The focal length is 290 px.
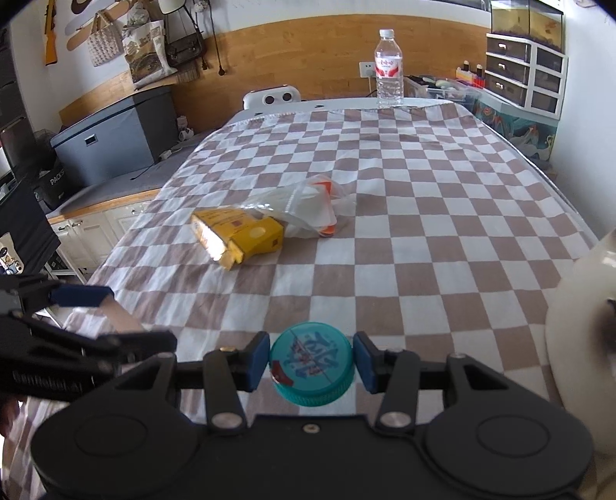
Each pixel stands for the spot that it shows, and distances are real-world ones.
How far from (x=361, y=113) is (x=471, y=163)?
0.288 metres

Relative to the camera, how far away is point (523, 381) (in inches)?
6.09

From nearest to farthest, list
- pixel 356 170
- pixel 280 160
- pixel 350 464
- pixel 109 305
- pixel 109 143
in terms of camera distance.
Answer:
pixel 350 464 < pixel 109 305 < pixel 356 170 < pixel 280 160 < pixel 109 143

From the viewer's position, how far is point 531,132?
0.799 m

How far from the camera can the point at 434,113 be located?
1.827 feet

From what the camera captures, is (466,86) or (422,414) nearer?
(422,414)

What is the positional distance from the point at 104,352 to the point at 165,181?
1110 mm

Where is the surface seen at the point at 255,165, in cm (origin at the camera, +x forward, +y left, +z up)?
(47.6, 9.0, 14.6)

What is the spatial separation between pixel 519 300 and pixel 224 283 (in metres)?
0.282

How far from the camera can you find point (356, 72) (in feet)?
4.017

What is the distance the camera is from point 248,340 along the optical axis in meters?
0.222

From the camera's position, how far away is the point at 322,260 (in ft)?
0.921

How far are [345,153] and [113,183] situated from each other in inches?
50.51

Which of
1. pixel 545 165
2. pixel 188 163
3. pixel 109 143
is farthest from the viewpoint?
pixel 109 143

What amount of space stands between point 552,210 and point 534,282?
166 millimetres

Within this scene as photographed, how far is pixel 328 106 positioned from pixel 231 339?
727 mm

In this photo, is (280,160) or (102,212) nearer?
(280,160)

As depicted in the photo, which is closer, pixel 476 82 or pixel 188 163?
pixel 188 163

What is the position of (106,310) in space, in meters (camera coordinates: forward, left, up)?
(0.188, 0.163, -0.046)

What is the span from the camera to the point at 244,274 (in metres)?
0.279

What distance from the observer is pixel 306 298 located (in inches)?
9.75

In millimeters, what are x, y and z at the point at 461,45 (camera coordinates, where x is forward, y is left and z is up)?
(1033, -766, 1061)

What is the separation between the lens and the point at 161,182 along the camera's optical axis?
1.051 meters
